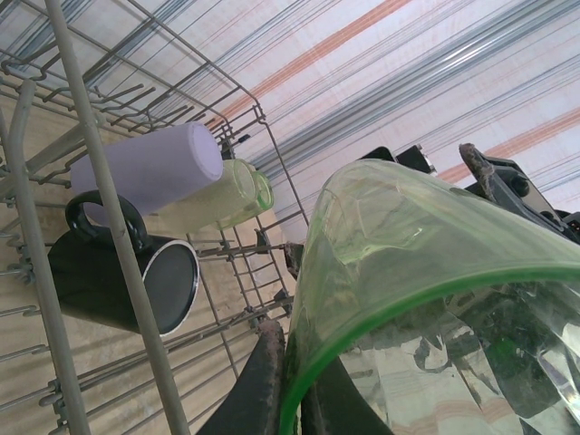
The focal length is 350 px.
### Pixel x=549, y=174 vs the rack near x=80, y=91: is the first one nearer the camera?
No

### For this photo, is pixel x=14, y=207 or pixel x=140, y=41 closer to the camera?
Pixel x=14, y=207

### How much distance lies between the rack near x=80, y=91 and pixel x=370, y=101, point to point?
About 86.6 centimeters

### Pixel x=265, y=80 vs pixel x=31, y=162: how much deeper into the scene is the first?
About 54.4 centimeters

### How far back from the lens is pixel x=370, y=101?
About 89.9 centimeters

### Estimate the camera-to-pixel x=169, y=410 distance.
About 9.7 centimeters

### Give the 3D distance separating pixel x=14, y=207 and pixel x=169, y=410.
About 30.6 centimeters

